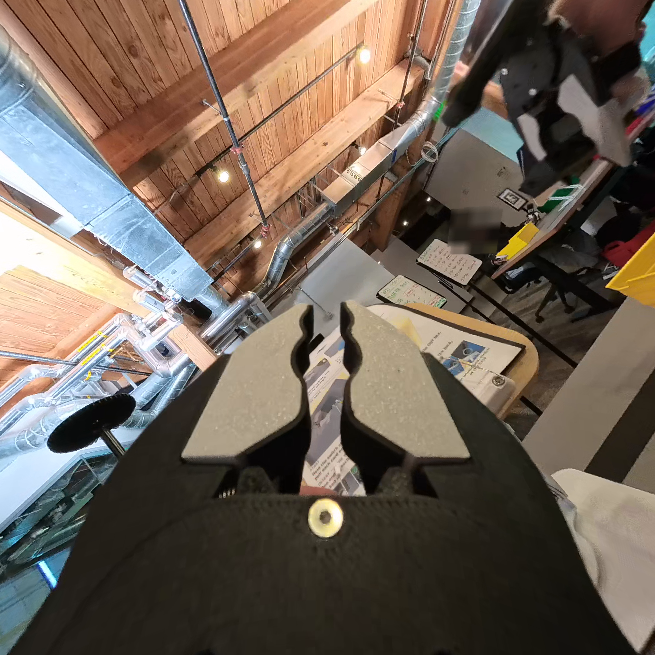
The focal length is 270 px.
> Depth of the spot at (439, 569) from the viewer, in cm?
4.3 centimetres
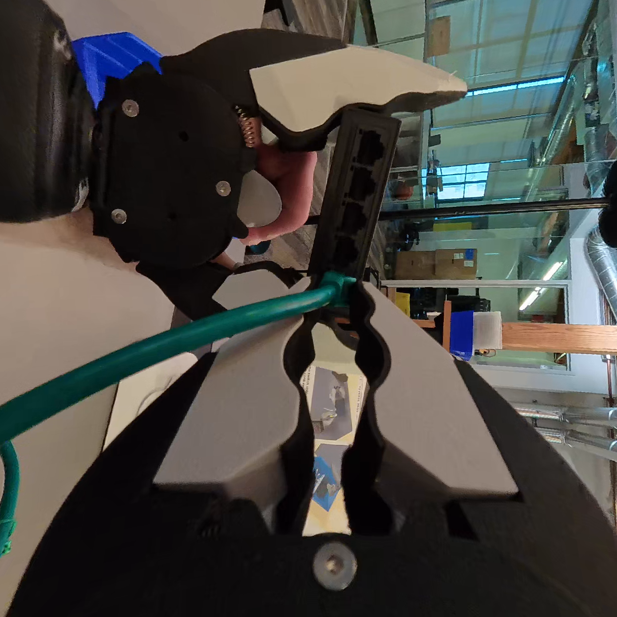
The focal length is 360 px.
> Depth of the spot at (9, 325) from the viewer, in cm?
41.0 centimetres
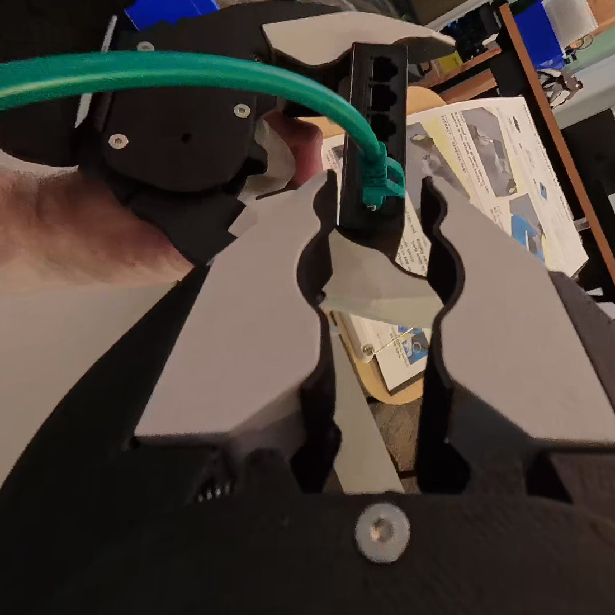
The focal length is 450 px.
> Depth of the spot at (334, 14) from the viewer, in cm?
17.7 centimetres
